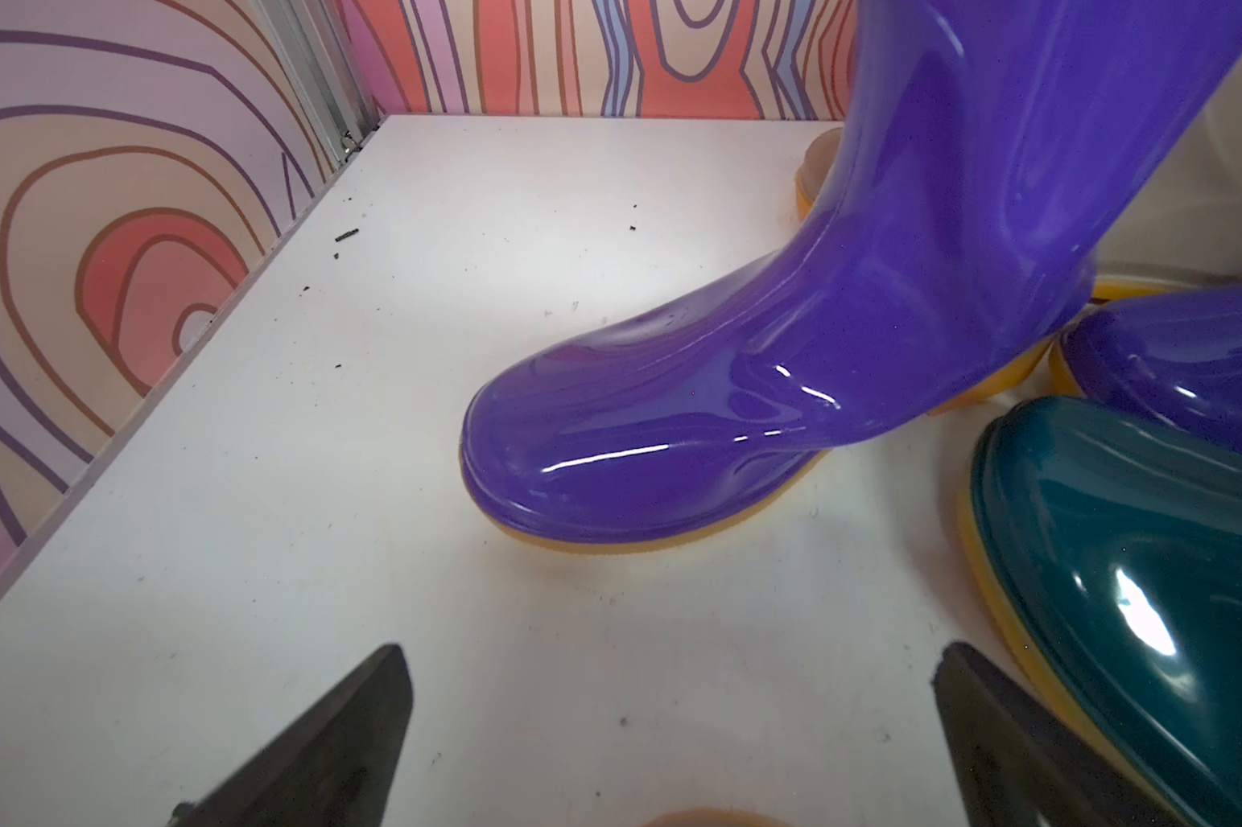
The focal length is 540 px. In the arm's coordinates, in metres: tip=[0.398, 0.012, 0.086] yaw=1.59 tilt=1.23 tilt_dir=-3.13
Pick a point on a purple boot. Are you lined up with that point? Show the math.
Purple boot: at (1063, 19)
Going straight down, the gripper lands at: (671, 765)
Offset right in the picture ≈ 0.067 m
Offset up in the picture ≈ 0.075 m
Picture right, in the arm's axes = (cos(yaw), sin(yaw)) = (cos(1.59), sin(1.59)) = (-0.019, 1.000)
Picture up, in the arm's axes = (-sin(yaw), cos(yaw)) = (-1.000, -0.019)
Move = offset right * picture right + offset up * picture up = 0.067 * (-0.019, 1.000) + 0.075 * (-1.000, -0.019) = (-0.076, 0.066) m
Goal = tip + move = (0.398, 0.012) + (-0.076, 0.066) = (0.322, 0.078) m
Length of the move = sqrt((-0.076)^2 + 0.066^2) = 0.101 m
Lined up (within 0.02 m)? 0.101 >= 0.02, so no
